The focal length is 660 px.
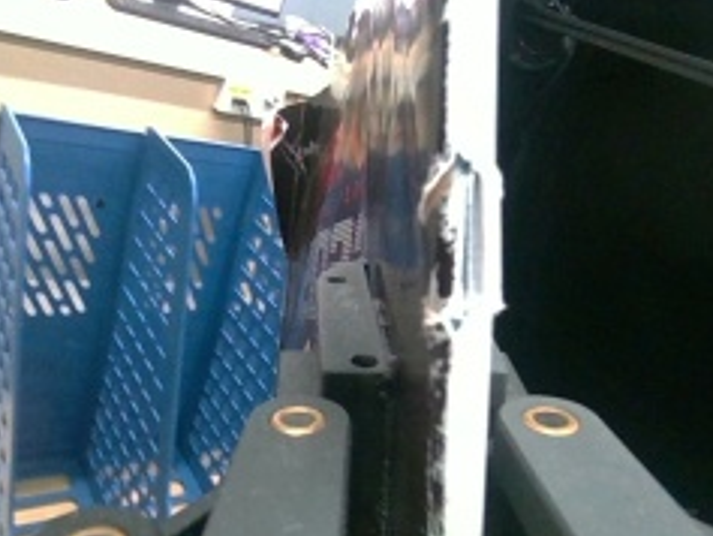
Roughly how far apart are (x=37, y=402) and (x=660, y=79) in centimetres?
136.9

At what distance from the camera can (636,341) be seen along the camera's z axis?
1.435m

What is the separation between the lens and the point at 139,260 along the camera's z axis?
15.59 inches

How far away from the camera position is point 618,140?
148.3 cm

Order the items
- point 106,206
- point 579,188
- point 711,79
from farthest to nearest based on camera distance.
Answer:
point 579,188
point 711,79
point 106,206

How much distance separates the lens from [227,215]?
0.454m

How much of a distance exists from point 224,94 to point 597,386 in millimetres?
1115

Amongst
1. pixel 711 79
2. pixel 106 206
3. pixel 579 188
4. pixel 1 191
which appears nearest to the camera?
pixel 1 191

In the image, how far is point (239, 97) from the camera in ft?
5.337

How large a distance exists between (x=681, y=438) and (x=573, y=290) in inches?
15.40

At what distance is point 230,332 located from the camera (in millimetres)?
474

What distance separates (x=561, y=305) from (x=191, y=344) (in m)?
1.259

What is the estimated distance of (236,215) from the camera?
456 mm

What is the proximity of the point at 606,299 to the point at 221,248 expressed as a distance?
1228 mm

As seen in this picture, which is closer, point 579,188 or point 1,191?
point 1,191

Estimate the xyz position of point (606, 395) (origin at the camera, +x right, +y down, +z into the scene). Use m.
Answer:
(0.553, 0.285, 1.482)

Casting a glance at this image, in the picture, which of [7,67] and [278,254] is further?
[7,67]

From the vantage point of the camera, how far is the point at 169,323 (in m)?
0.359

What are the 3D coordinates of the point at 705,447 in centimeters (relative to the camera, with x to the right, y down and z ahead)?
(67.9, 35.0, 130.7)

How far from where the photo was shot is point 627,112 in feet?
4.805

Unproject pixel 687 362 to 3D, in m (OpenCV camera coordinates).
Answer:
(0.665, 0.192, 1.352)

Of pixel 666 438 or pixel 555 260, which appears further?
pixel 555 260

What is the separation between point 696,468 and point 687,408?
0.383 feet
